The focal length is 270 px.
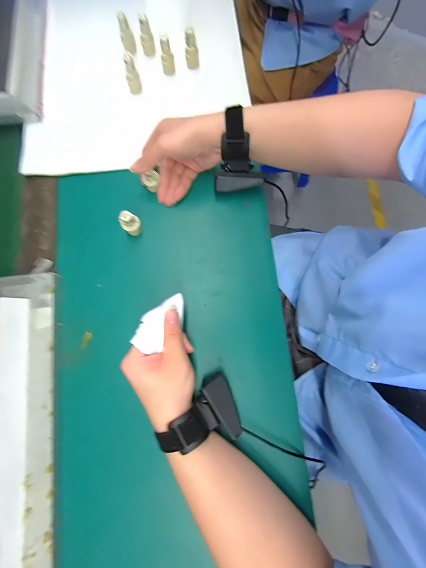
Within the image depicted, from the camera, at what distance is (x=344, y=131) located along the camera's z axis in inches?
11.30

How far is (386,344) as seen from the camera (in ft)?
0.748

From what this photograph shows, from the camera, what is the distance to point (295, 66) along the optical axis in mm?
639

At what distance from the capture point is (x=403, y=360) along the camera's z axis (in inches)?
8.25

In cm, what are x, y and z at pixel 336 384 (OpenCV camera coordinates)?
(14.0, 11.4, 30.2)

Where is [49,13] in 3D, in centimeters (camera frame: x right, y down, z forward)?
(-28.0, -46.5, 45.8)

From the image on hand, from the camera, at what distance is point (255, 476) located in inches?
11.39

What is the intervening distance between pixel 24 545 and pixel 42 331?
223 millimetres

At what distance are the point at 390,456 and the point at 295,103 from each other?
13.87 inches

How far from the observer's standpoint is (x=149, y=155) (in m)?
0.346

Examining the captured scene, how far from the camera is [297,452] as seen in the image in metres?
0.325

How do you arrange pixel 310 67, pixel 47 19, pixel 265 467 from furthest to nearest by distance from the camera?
pixel 310 67 > pixel 47 19 > pixel 265 467

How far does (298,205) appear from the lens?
2.748 feet

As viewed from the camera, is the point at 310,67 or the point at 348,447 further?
the point at 310,67

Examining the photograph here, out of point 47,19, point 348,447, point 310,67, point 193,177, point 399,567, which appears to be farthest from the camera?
point 310,67

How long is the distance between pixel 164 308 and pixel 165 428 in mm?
125

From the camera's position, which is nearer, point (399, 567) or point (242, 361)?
point (399, 567)

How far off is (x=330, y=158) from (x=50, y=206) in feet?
1.264

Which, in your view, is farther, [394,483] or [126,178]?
[126,178]

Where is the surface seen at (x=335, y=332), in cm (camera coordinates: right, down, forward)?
(14.0, 5.5, 30.5)

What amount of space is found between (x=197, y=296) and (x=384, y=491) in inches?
10.39

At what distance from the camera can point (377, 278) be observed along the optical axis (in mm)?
252

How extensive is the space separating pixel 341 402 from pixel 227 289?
0.187m
